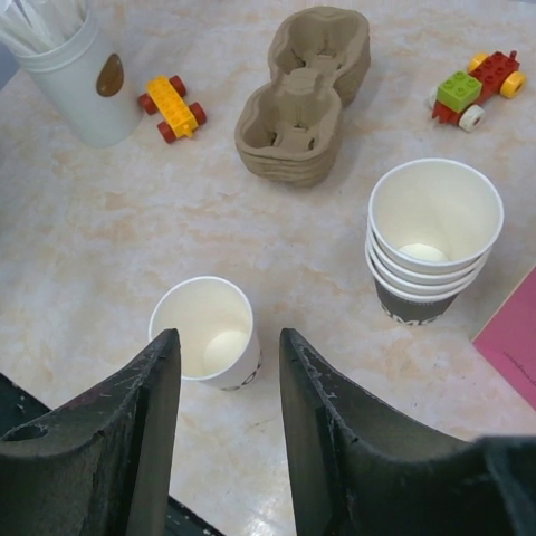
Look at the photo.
How much jaw opening does the top cup at pixel 434,207 require?
A. 19.2 centimeters B. 87.0 centimeters C. 9.0 centimeters D. 40.8 centimeters
-> C
If I'm looking through this camera, how far away is the top cup at pixel 434,207?
A. 23.8 centimeters B. 38.9 centimeters
-> B
